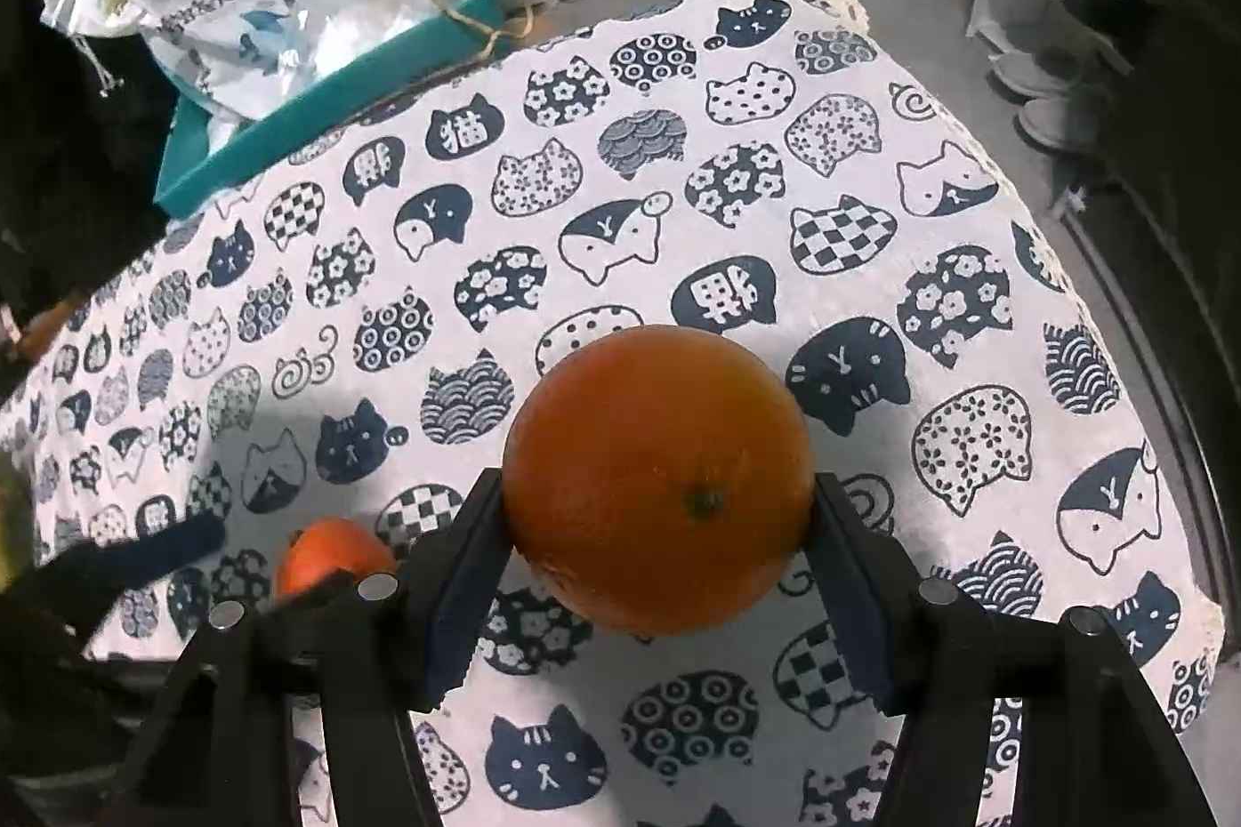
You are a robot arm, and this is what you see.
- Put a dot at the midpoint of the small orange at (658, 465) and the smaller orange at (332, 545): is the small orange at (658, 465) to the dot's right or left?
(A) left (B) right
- (B) right
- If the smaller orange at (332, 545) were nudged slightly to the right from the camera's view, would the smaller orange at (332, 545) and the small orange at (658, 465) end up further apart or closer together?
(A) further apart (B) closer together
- (B) closer together
